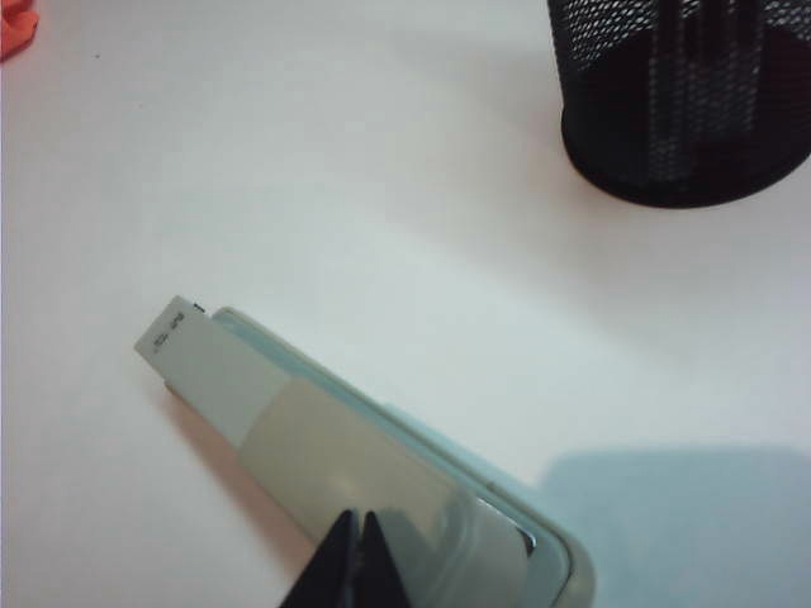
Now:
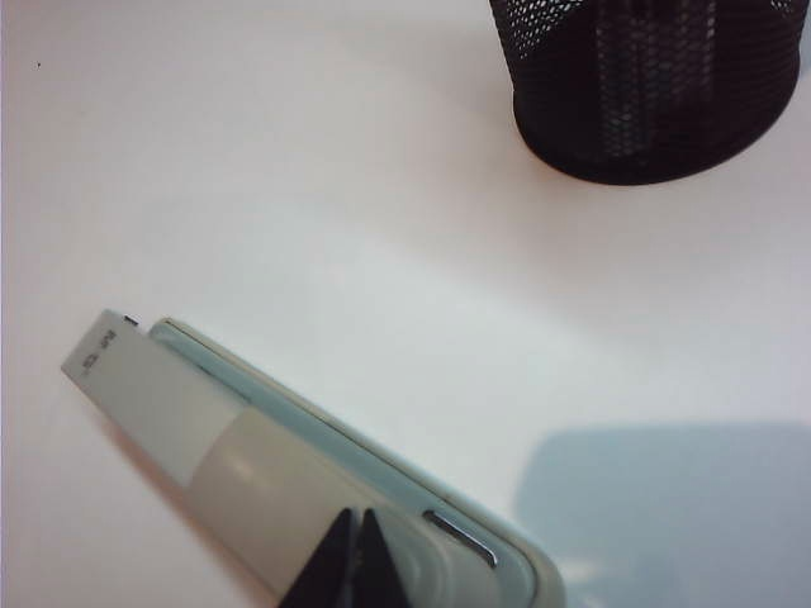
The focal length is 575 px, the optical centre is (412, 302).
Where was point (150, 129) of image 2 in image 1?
[209, 126]
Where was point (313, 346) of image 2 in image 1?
[364, 339]
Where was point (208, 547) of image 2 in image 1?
[262, 517]
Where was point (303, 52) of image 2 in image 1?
[360, 63]
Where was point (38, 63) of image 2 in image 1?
[98, 55]
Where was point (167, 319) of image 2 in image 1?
[228, 309]
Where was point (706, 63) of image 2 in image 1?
[750, 104]
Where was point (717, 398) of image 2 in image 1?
[743, 408]
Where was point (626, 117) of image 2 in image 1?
[672, 147]
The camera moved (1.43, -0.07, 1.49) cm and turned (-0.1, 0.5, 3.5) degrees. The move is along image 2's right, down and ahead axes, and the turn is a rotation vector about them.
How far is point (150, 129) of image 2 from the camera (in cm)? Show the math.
In image 1: (209, 126)
Lens distortion: small
With the camera's turn undone = (209, 126) rotated by (0.1, -0.5, -3.5) degrees = (193, 137)
Disparity in x = 193 − 150 = 43 px
Pixels from centre = 193 − 412 = -219 px
Depth = (focal length × move right − pixels from centre × move ahead) / disparity = (575 × 1.43 − (-219) × 1.49) / 43 = (822.25 − (-326.31)) / 43 = 1148.56 / 43 = 26.7 cm
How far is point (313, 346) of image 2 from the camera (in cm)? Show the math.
In image 1: (364, 339)
Lens distortion: small
With the camera's turn undone = (364, 339) rotated by (0.1, -0.5, -3.5) degrees = (361, 341)
Disparity in x = 361 − 313 = 48 px
Pixels from centre = 361 − 412 = -51 px
Depth = (focal length × move right − pixels from centre × move ahead) / disparity = (575 × 1.43 − (-51) × 1.49) / 48 = (822.25 − (-75.99)) / 48 = 898.24 / 48 = 18.7 cm
